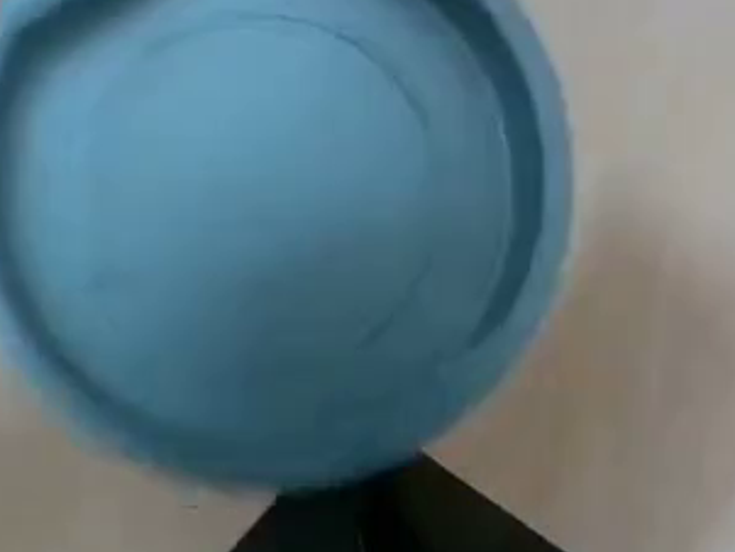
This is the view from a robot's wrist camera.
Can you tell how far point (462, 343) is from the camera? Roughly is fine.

4 in

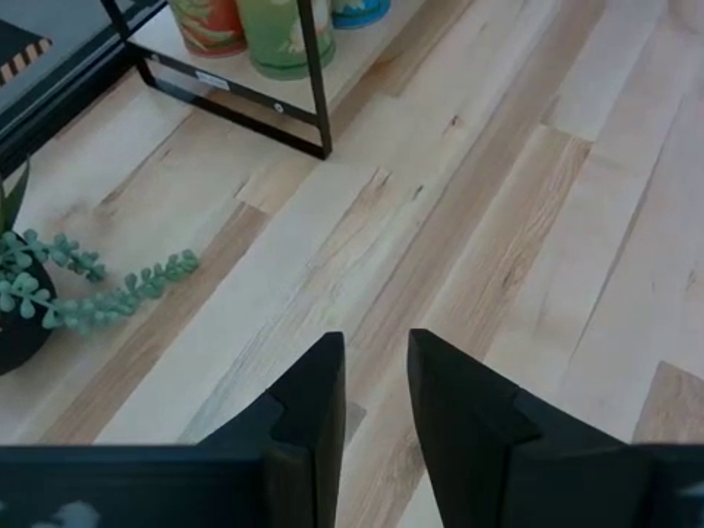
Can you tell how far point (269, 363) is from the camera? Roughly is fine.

12 in

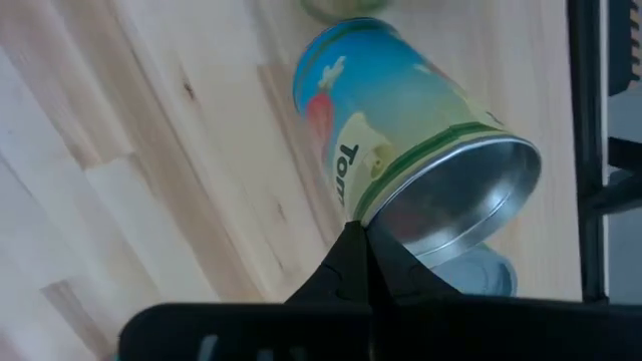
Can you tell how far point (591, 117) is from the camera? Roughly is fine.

11 in

